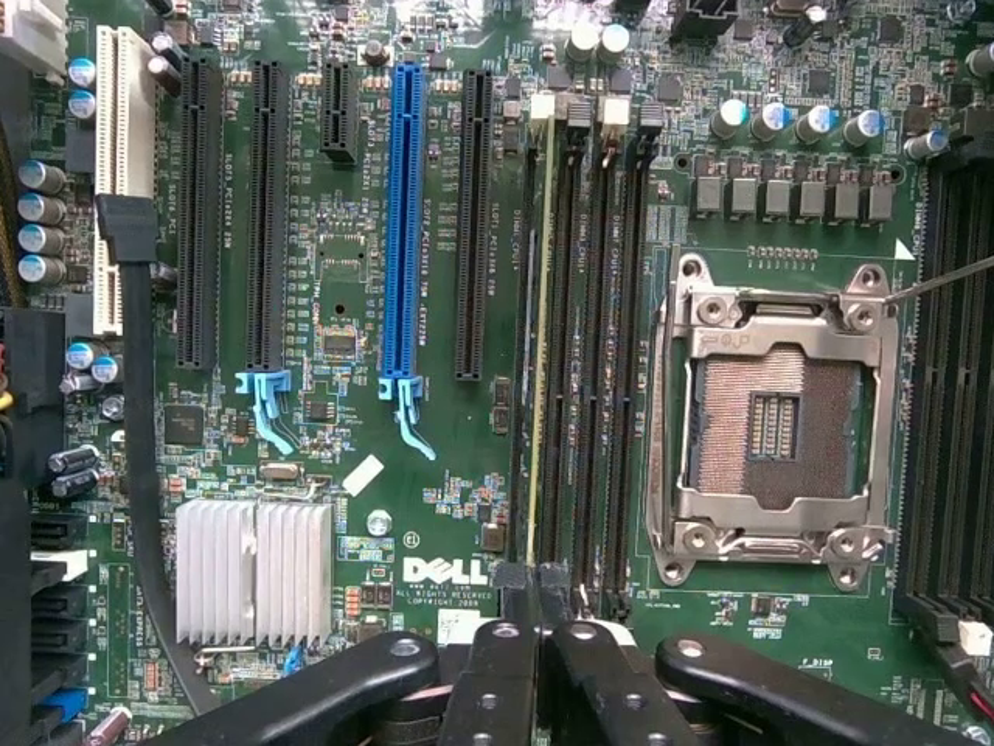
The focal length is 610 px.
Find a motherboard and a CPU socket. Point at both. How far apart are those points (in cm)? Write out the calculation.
Motherboard: at (530, 280), depth: about 18.5 cm
CPU socket: at (771, 412), depth: about 18.9 cm
Offset in the image plane: about 8.5 cm
Depth offset = 18.9 - 18.5 = 0.4 cm
Distance = sqrt(offset in the image plane^2 + depth offset^2) = sqrt(8.5^2 + 0.4^2) = 8.5 cm
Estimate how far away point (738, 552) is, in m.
0.188
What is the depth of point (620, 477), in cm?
18.9
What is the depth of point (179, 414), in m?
0.188
